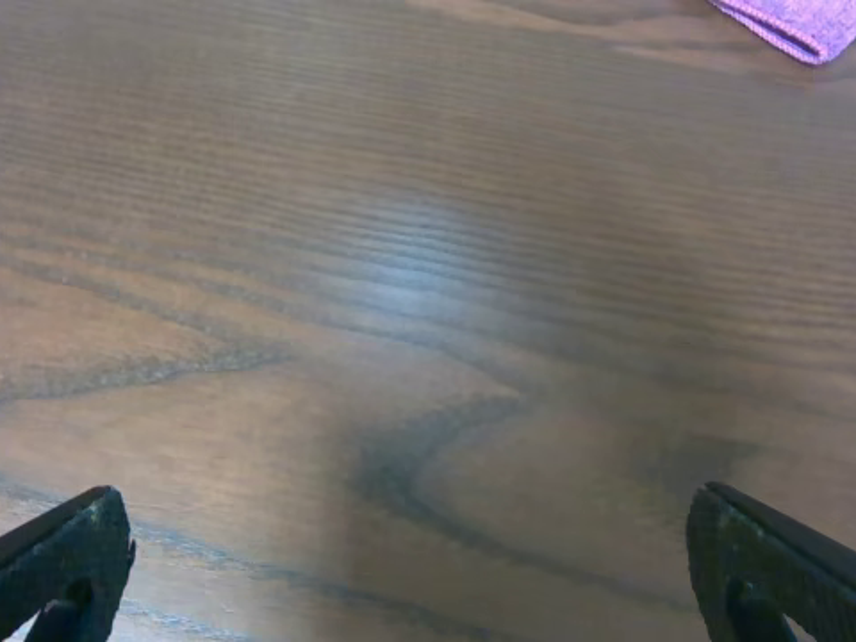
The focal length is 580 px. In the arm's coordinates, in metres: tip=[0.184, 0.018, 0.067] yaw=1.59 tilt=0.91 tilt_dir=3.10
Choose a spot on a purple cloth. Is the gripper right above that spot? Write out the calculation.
Purple cloth: pixel (810, 27)
Where the gripper would land: (379, 567)
Offset right in the picture ≈ 0.200 m
Offset up in the picture ≈ 0.236 m
Picture right, in the arm's axes = (cos(yaw), sin(yaw)) = (cos(1.59), sin(1.59)) = (-0.019, 1.000)
Picture up, in the arm's axes = (-sin(yaw), cos(yaw)) = (-1.000, -0.019)
Move = offset right × picture right + offset up × picture up = 0.200 × (-0.019, 1.000) + 0.236 × (-1.000, -0.019) = (-0.240, 0.196) m
Target = tip + move = (0.184, 0.018) + (-0.240, 0.196) = (-0.056, 0.214) m
Distance to move = √((-0.240)² + 0.196²) = 0.310 m
Lined up (within 0.02 m)? 0.310 ≥ 0.02, so no
